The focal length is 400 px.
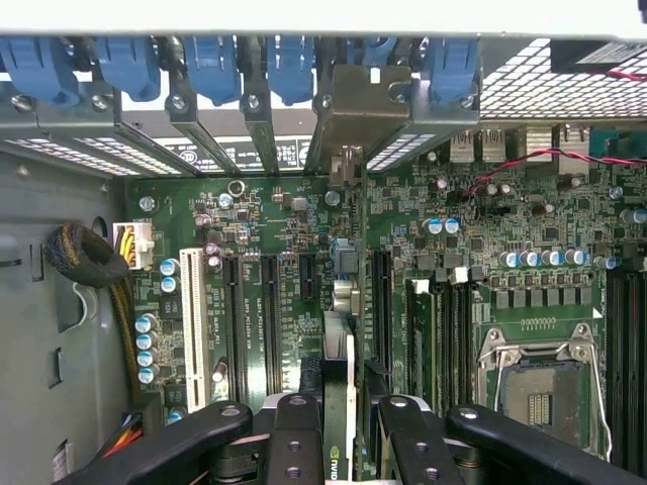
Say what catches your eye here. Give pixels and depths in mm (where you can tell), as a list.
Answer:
- blue clips (213, 66): 95 mm
- gpu (351, 365)
- motherboard (485, 263): 230 mm

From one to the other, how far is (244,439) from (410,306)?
0.150 m

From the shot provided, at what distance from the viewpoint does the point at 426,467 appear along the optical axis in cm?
7.5

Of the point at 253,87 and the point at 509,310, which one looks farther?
the point at 509,310

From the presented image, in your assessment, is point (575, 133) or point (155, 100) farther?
point (575, 133)

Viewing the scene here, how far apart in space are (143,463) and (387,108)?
0.104 metres

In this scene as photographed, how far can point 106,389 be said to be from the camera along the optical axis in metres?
0.195

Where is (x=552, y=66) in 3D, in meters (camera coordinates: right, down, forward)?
(0.058, -0.046, 0.100)

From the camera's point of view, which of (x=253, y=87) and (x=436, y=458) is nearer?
(x=436, y=458)

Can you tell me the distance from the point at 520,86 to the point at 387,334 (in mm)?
139

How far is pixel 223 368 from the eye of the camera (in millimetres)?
217

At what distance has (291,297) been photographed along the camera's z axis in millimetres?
222

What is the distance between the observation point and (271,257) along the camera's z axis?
0.220m

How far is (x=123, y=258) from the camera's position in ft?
0.594

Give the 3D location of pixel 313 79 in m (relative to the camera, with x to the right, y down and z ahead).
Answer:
(-0.002, -0.044, 0.105)

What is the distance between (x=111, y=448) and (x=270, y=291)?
0.338 ft

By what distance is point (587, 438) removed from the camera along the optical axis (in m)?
0.239

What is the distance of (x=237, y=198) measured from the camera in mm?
218
